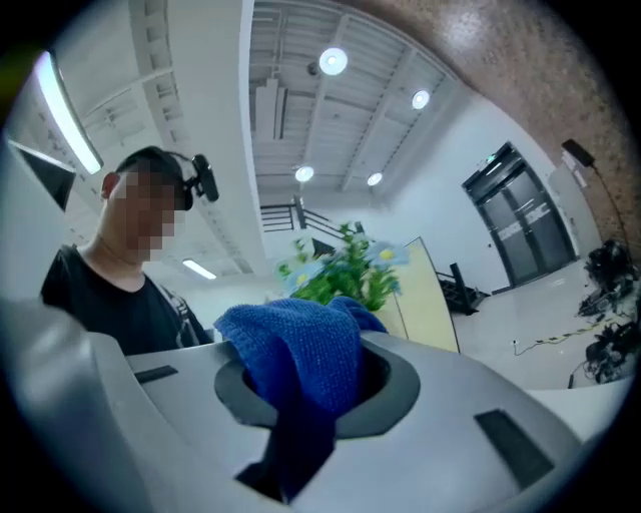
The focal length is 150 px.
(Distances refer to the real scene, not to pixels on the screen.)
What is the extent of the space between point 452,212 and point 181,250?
7.229m

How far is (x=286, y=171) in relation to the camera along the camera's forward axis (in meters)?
5.138

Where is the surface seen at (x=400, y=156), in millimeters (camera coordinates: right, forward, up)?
(3118, 4995, 3758)

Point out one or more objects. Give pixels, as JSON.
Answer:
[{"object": "cloth", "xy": [299, 345]}, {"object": "flowers", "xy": [345, 266]}, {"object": "person", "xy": [109, 270]}]

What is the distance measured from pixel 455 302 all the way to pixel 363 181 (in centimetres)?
579.4

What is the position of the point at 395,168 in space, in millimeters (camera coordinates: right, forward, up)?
(3023, 5367, 3399)

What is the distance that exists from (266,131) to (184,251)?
3.901m

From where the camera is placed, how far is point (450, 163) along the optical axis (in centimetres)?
343.2

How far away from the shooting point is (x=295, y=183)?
18.789ft

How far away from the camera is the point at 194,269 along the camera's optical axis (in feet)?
8.306

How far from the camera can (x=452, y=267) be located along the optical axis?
2990 millimetres

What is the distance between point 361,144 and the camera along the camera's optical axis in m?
4.565

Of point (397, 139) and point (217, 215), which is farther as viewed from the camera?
point (397, 139)

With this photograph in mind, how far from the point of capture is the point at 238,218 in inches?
69.79

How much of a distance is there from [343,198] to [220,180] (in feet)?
17.714

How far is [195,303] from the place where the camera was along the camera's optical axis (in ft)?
10.775

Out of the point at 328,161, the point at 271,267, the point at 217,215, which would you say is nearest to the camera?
the point at 217,215

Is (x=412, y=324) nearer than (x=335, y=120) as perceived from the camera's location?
Yes
